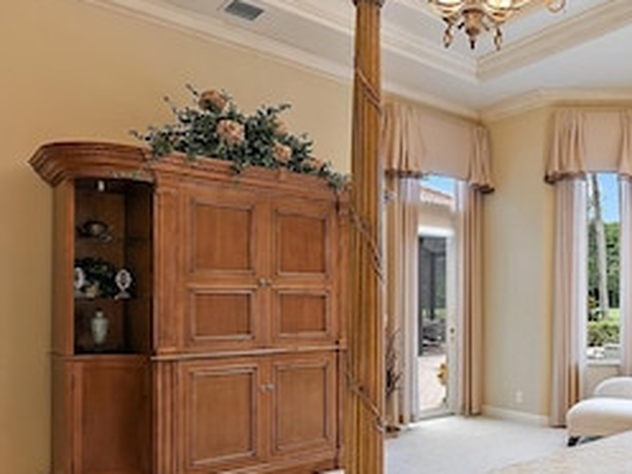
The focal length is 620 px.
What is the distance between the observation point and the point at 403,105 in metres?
5.85

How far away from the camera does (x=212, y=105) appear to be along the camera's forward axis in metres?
4.28

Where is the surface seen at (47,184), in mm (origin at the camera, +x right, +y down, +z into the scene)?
(-1557, -276, 4400)

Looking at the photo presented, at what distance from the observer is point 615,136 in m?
5.52

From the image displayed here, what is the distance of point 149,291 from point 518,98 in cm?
397

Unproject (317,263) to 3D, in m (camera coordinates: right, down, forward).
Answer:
(0.07, 0.21, 4.47)

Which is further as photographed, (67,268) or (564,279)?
(564,279)

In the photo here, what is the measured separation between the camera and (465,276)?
625cm

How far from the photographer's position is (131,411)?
13.0ft

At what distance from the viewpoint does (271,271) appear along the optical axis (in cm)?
426

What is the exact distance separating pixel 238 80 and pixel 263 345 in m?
2.11

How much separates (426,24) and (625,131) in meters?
2.17

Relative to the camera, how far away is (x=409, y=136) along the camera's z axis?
5745mm

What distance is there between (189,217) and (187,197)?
4.7 inches

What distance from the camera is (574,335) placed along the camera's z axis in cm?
548

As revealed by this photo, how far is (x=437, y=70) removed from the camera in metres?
5.50

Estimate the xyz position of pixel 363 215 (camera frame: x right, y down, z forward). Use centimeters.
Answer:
(15, -5, 168)

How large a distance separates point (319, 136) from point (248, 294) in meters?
1.85

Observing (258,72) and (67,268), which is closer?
(67,268)

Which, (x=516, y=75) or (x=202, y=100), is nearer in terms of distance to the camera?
(x=202, y=100)

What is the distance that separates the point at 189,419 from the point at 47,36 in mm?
2535
